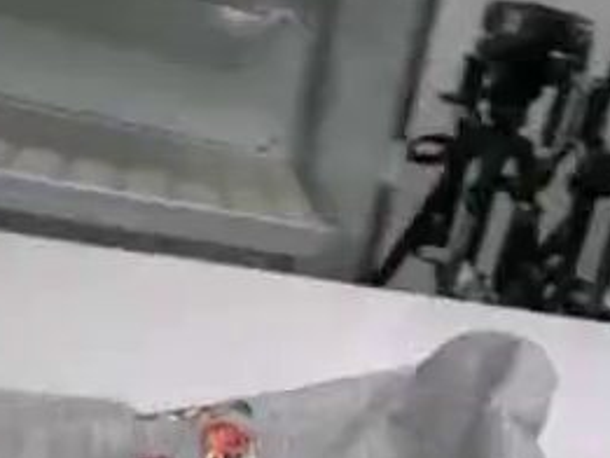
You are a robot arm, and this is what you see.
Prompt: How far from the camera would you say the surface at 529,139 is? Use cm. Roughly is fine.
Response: 106 cm.

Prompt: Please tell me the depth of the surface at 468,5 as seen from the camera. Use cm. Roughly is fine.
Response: 147 cm.

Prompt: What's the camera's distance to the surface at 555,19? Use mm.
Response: 983 mm.

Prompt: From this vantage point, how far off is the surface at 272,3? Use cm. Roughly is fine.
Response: 123 cm.

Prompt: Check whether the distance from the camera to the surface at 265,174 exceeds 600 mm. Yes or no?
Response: Yes.

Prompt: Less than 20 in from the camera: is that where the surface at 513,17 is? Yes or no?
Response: No.

